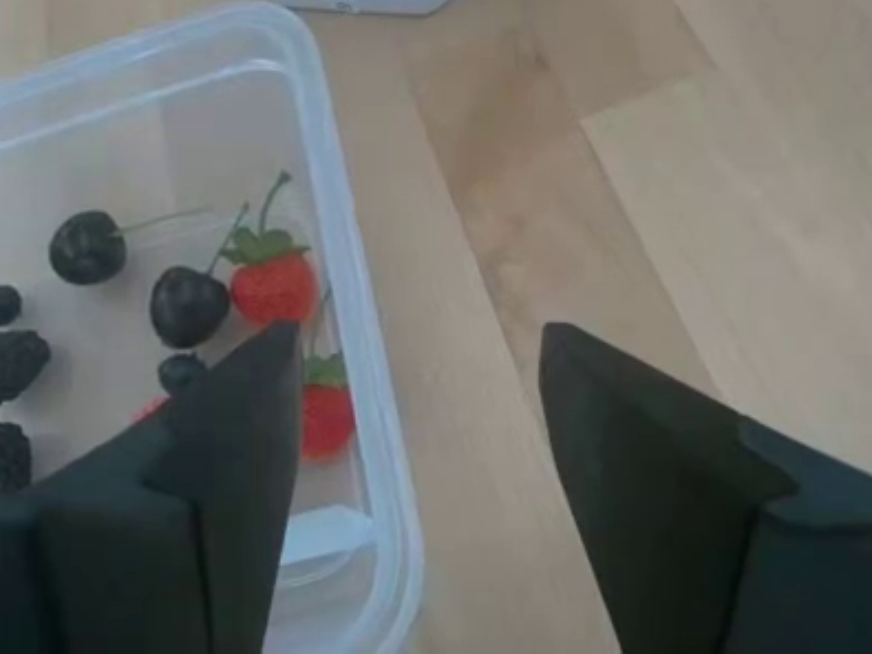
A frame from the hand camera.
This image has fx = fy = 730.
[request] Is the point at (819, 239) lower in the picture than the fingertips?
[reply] no
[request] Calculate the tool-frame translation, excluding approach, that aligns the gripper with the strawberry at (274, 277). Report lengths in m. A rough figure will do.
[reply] left 0.03 and down 0.03
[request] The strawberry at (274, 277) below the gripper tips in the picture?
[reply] no
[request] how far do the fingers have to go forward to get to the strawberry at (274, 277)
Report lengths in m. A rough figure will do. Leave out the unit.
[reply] 0.10
